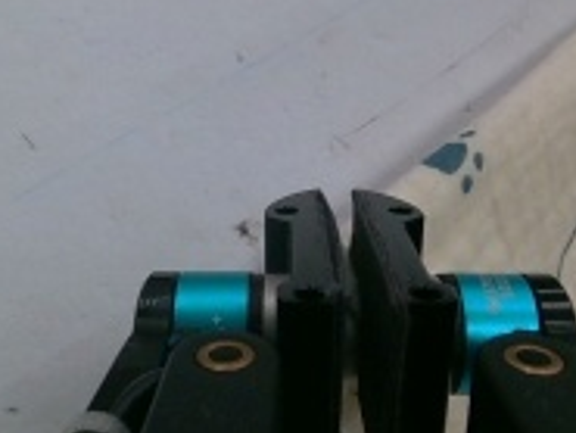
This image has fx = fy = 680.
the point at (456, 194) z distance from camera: 0.16 m
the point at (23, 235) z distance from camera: 0.15 m
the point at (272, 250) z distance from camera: 0.11 m
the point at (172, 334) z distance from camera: 0.08 m
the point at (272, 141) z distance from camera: 0.18 m
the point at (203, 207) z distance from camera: 0.17 m
